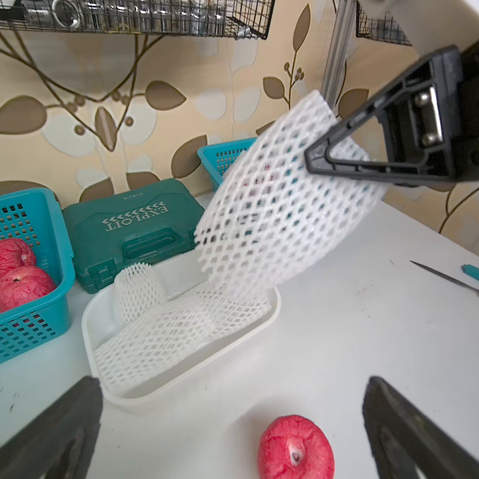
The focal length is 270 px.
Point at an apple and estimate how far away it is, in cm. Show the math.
Pixel: (294, 446)
Opposite edges: (259, 447), (330, 447)
Size in the image = 330 − 259 = 71 px
Real size ≈ 6.8 cm
Distance = focal length × real size / size in the image = 270 × 6.8 / 71 = 25.9 cm
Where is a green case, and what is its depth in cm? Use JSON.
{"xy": [134, 226], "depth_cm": 47.7}
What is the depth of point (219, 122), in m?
0.627
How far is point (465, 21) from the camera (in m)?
0.157
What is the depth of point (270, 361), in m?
0.368
